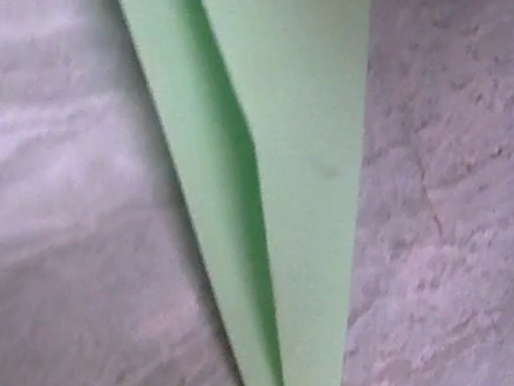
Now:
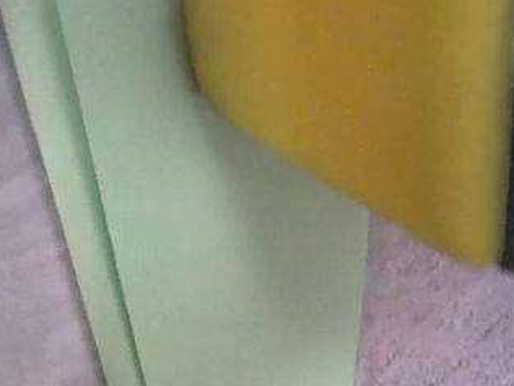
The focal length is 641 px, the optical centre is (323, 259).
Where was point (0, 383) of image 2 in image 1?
out of view
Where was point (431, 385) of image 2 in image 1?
[470, 166]
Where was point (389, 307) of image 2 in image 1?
[424, 60]
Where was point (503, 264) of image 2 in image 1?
moved
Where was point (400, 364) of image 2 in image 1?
[436, 130]
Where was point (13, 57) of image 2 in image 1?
out of view
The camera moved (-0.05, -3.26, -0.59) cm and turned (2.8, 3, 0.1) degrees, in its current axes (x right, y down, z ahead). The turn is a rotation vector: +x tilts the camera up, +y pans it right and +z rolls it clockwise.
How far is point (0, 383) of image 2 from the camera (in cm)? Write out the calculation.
Match in image 1: out of view, so can't triangulate
Estimated depth ~ 6.4 cm
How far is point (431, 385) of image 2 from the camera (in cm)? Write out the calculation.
Match in image 1: (470, 166)
Lens distortion: small
Without the rotation = (470, 166) rotated by (-2.8, -3, -0.1) degrees = (434, 198)
Shift in y = 198 - 385 = -187 px
Pixels from centre = 198 - 259 = -61 px
Depth = (focal length * move down - pixels from centre * move ahead) / shift = (641 * (-3.26) - (-61) * (-0.59)) / (-187) = (-2089.66 - 35.99) / (-187) = -2125.65 / (-187) = 11.4 cm
